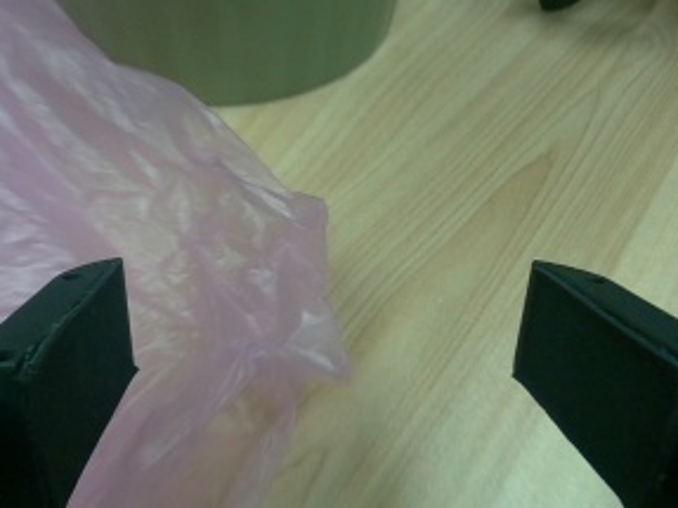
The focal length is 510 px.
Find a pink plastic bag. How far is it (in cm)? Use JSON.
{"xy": [1, 159], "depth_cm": 20.0}
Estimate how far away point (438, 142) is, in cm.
21.0
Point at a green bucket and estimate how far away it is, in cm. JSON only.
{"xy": [246, 50], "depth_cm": 20.0}
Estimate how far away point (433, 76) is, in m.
0.24
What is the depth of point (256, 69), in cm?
20.8
